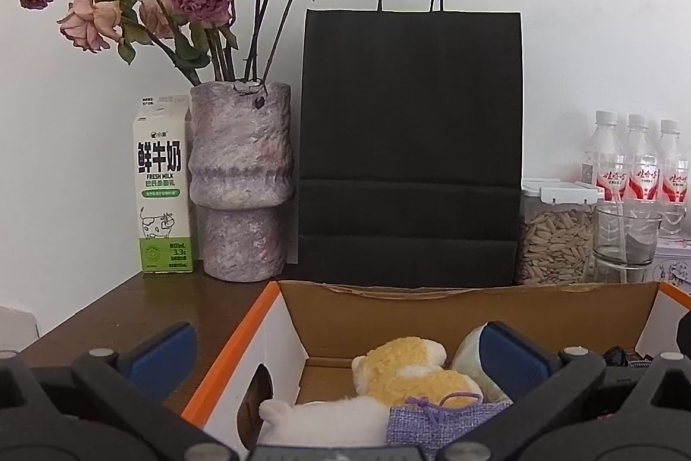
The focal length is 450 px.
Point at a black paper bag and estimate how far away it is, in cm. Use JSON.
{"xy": [411, 151], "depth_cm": 49.2}
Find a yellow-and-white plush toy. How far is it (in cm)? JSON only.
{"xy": [408, 374], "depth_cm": 23.0}
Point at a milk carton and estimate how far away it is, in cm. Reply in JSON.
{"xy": [163, 198], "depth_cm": 54.8}
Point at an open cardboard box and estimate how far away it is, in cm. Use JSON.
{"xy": [461, 317], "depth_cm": 32.5}
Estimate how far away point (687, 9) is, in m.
0.507
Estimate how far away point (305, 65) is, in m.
0.492
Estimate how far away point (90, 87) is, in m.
0.633
